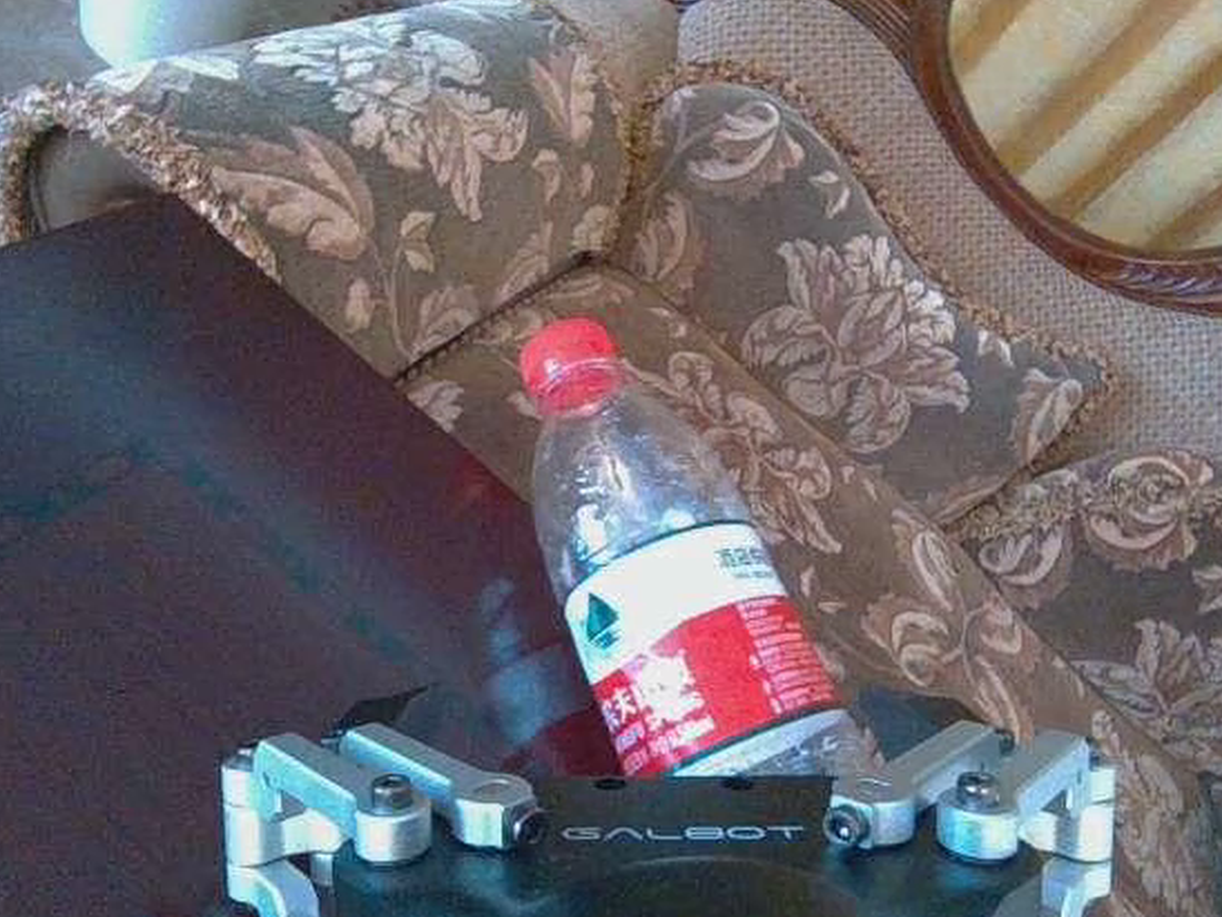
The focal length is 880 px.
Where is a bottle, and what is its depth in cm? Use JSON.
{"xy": [708, 677], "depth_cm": 22.0}
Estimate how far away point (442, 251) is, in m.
0.789
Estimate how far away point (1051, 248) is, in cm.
123.7
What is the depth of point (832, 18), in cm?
117.6
